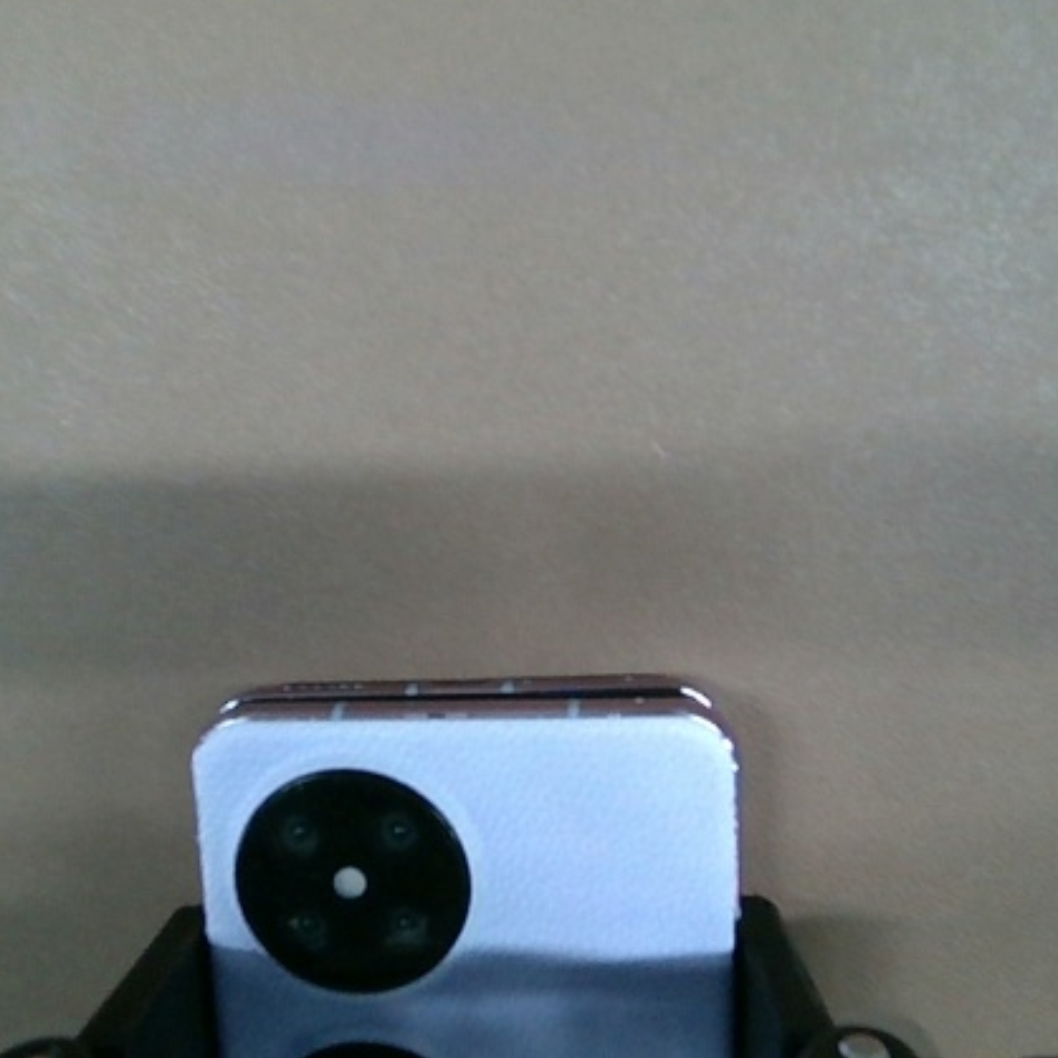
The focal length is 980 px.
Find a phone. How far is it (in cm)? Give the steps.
Pixel: (472, 882)
Endpoints: (208, 927), (735, 927)
Span in pixels = 735 - 208 = 527 px
Physical span ≈ 7.0 cm
Distance = focal length × physical span / span in pixels = 980 × 7.0 / 527 = 13.0 cm
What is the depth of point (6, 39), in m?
0.130
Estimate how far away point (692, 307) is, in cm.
12.8
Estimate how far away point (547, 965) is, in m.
0.129
